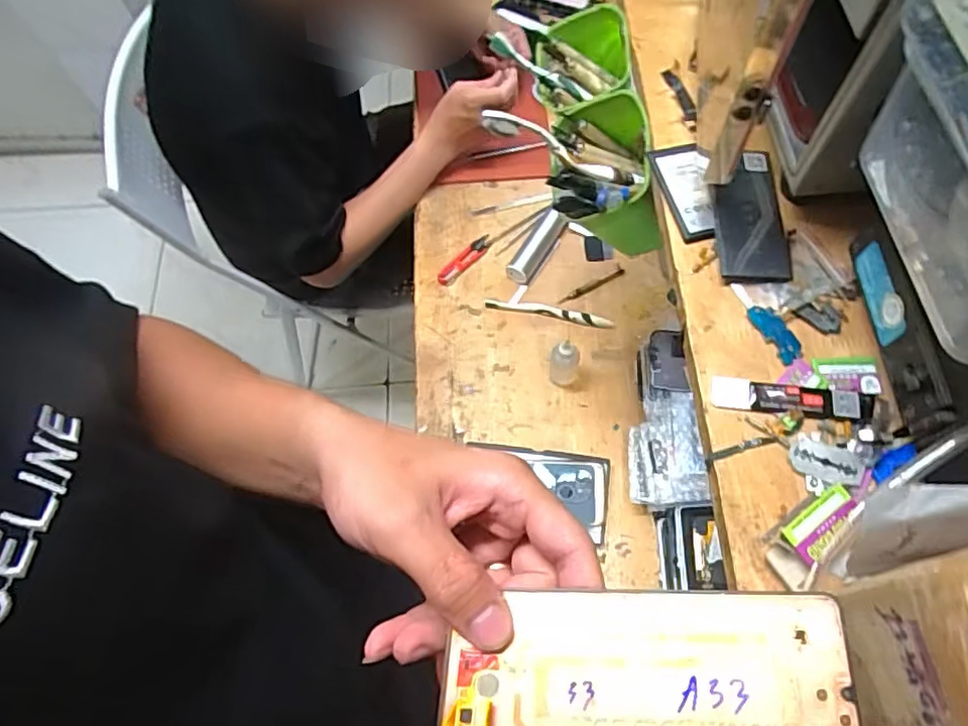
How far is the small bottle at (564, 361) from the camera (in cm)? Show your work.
Opposite edges: (565, 340), (563, 387)
True size across the view ≈ 5.9 cm
Size in pixels = √((565 − 563)² + (387 − 340)²) = 47 px
Focal length ≈ 610 px
Distance = focal length × true size ÷ size in pixels = 610 × 5.9 ÷ 47 = 76.6 cm
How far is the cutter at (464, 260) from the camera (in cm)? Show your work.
Opposite edges: (439, 282), (489, 238)
True size across the view ≈ 9.6 cm
Size in pixels = √((489 − 439)² + (282 − 238)²) = 67 px
Distance = focal length × true size ÷ size in pixels = 610 × 9.6 ÷ 67 = 87.4 cm
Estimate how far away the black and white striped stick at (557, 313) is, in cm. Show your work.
Opposite edges: (485, 300), (614, 324)
True size across the view ≈ 18.0 cm
Size in pixels = √((614 − 485)² + (324 − 300)²) = 131 px
Distance = focal length × true size ÷ size in pixels = 610 × 18.0 ÷ 131 = 83.8 cm
